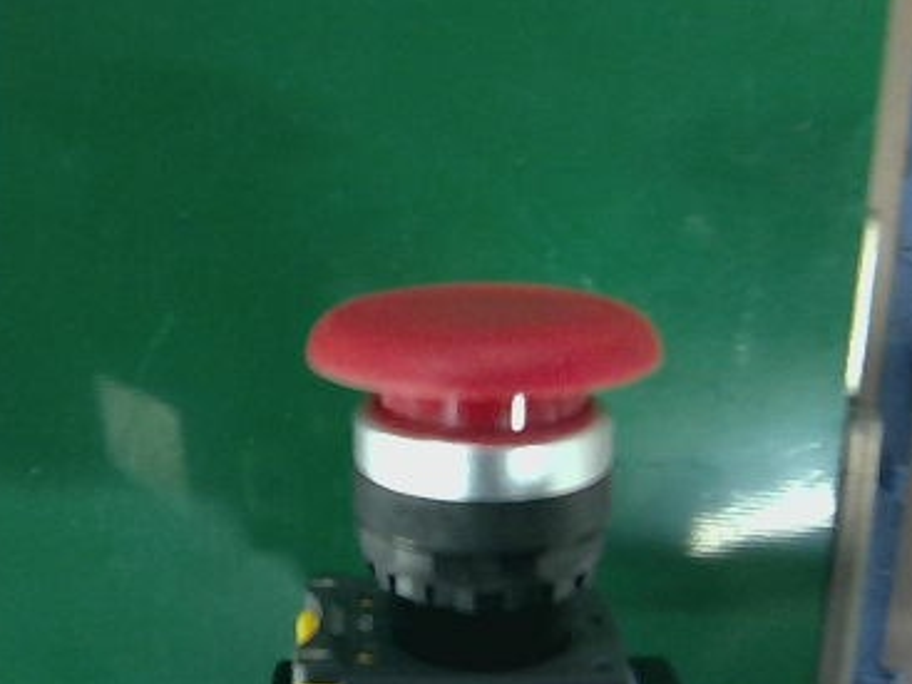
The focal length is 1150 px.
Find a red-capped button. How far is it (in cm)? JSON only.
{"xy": [463, 361], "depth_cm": 13.0}
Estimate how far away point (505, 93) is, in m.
0.190
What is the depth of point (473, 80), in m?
0.190
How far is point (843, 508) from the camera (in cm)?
19.8
